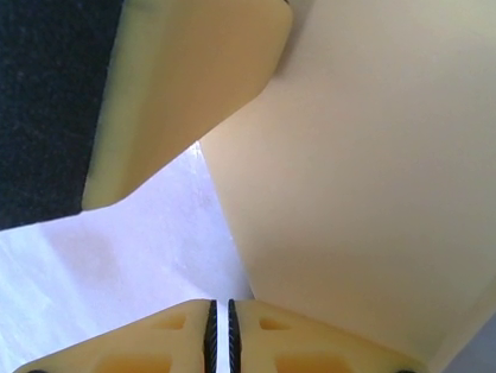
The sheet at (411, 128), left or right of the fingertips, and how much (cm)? right by 2.9
